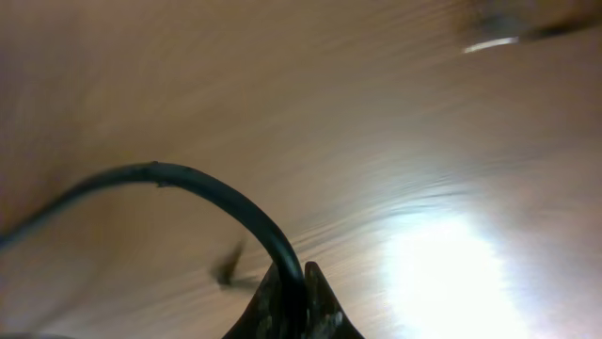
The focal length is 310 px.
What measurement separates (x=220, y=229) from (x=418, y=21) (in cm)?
25.7

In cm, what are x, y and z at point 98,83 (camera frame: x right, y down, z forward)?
(-16.1, -6.8, 24.4)

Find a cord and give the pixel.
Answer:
(188, 179)

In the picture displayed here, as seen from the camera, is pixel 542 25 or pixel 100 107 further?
pixel 542 25

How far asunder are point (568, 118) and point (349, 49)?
9.40 inches

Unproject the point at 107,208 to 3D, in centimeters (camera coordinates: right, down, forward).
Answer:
(-16.6, 3.5, 26.4)

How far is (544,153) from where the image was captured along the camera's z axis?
1.016ft

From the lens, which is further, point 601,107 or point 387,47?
point 601,107

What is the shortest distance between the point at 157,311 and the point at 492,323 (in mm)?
362

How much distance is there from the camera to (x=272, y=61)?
258 mm

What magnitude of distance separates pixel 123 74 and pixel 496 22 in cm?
32.9

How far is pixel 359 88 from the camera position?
27.2 cm

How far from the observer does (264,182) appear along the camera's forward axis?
277 millimetres

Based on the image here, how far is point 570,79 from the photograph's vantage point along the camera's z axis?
0.978 feet

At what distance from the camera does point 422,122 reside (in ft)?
0.939

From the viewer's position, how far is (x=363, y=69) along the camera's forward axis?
269 millimetres

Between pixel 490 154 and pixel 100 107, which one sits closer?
pixel 100 107

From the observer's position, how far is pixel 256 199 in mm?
279
